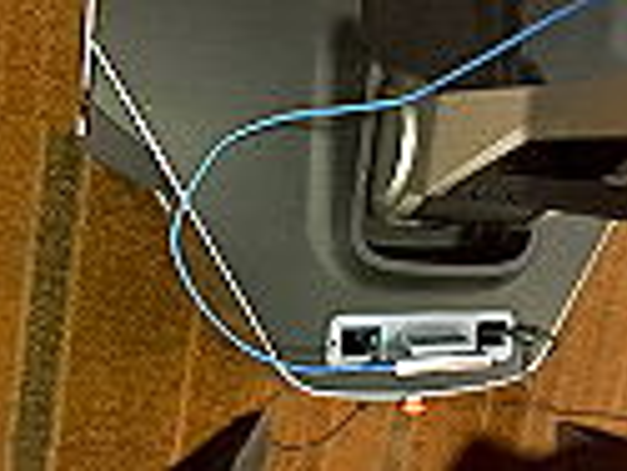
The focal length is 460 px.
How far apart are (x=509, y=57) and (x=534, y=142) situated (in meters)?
0.274

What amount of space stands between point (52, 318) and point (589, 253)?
0.727m

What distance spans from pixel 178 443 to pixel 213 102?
60.2 centimetres

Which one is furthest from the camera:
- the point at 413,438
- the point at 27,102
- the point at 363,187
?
the point at 413,438

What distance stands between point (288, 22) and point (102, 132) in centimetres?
19.1

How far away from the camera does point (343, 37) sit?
406mm

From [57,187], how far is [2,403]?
323 mm

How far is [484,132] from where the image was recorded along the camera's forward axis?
294 mm

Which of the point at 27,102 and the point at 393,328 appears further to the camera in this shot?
the point at 27,102

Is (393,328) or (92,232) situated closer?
(393,328)

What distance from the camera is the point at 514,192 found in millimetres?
284

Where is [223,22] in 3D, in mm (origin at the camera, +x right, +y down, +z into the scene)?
(-75, -178, 383)

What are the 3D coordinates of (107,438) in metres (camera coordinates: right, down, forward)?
(-0.319, 0.317, 0.720)

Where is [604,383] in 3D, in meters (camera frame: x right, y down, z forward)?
(0.683, 0.348, 1.041)

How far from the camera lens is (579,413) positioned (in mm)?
1034

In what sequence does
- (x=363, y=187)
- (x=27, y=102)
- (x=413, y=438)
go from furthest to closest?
(x=413, y=438), (x=27, y=102), (x=363, y=187)

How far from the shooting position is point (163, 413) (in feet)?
2.422

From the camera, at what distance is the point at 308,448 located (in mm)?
832

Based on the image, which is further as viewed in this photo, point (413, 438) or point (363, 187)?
point (413, 438)

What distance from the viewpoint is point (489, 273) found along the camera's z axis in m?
0.452

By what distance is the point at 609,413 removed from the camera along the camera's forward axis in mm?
1055

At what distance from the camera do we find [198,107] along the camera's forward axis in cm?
37.9

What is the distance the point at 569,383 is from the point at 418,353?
793mm
